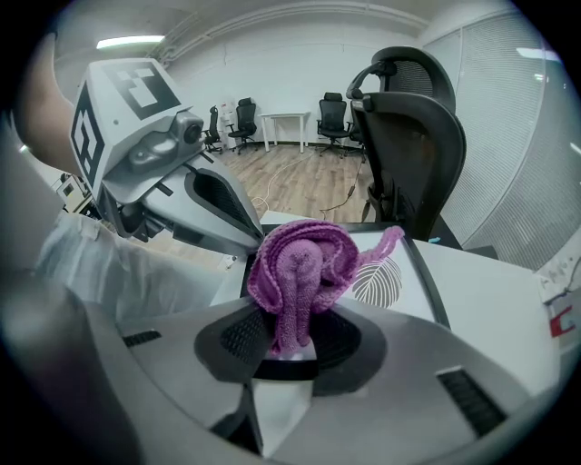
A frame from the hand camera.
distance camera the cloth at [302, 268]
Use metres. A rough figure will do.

0.08

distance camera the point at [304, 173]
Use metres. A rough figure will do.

1.89

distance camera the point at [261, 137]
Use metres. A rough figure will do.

2.85

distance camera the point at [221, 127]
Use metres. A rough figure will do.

2.72

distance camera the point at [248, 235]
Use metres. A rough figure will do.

0.12

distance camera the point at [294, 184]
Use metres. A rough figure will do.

1.71

